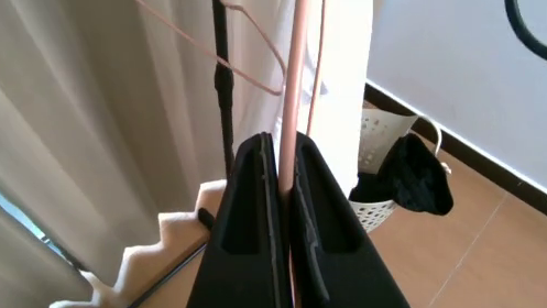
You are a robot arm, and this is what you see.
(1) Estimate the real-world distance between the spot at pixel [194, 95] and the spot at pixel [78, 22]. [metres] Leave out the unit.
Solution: 0.419
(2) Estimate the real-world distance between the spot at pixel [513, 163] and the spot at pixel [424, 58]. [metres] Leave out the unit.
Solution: 0.530
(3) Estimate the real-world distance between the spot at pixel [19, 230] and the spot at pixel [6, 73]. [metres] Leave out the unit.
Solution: 0.362
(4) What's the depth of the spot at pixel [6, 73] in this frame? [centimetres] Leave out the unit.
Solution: 55.9
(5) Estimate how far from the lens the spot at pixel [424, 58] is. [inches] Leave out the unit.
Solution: 57.4
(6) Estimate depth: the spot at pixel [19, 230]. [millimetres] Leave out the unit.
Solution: 732
